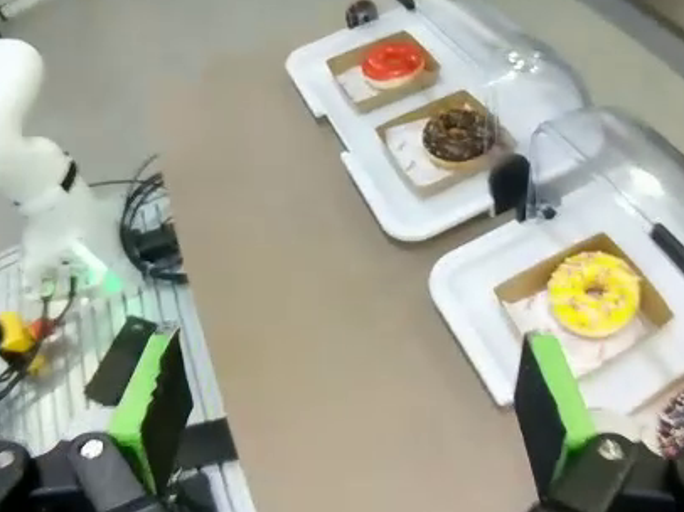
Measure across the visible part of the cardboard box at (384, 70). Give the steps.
True span ≈ 14.4 cm
Endpoints: (341, 88), (429, 53)
Span in the image = √((429 − 341)² + (88 − 53)²) = 95 px
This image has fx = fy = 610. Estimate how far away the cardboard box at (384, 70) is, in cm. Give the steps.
Depth = focal length × true span / span in the image = 610 × 14.4 / 95 = 92.5 cm
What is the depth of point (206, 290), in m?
0.736
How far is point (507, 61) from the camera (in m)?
0.630
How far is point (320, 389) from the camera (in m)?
0.607
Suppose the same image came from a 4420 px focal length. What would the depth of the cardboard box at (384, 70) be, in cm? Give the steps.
Depth = focal length × true span / span in the image = 4420 × 14.4 / 95 = 670.0 cm
